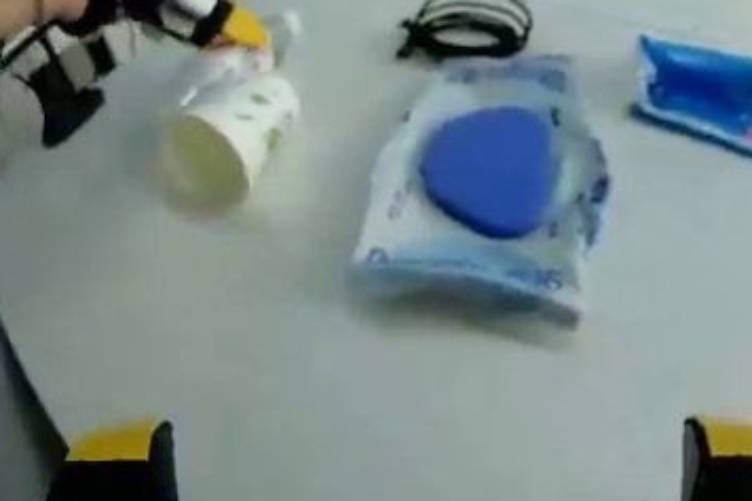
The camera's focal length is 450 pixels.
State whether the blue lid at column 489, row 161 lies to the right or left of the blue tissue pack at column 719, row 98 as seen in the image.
left
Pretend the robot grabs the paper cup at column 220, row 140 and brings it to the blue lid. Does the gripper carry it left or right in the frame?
right
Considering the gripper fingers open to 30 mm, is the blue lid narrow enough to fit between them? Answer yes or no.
no
